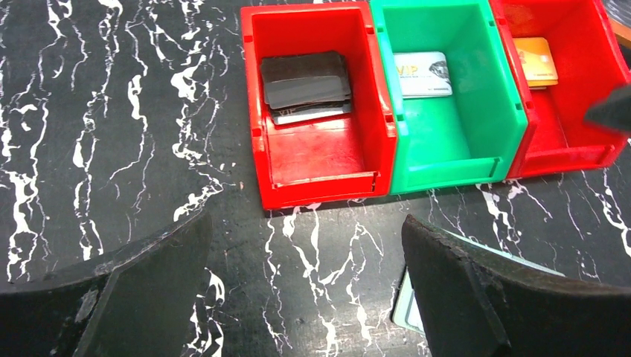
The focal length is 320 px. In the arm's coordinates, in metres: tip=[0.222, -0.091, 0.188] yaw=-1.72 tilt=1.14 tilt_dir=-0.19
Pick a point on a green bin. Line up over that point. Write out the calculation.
Green bin: at (460, 129)
Going straight down, the gripper lands at: (291, 245)
Gap right in the picture ≈ 0.188 m
Gap up in the picture ≈ 0.127 m
Picture right, in the arm's axes = (cos(yaw), sin(yaw)) = (cos(-1.72), sin(-1.72)) = (-0.149, -0.989)
Picture up, in the arm's axes = (-sin(yaw), cos(yaw)) = (0.989, -0.149)
Move = gap right · picture right + gap up · picture up = 0.188 · (-0.149, -0.989) + 0.127 · (0.989, -0.149) = (0.098, -0.205) m
Target = tip + move = (0.222, -0.091) + (0.098, -0.205) = (0.320, -0.296) m
Length of the move = √(0.098² + (-0.205)²) = 0.227 m
Already lined up (within 0.02 m)? 0.227 ≥ 0.02, so no
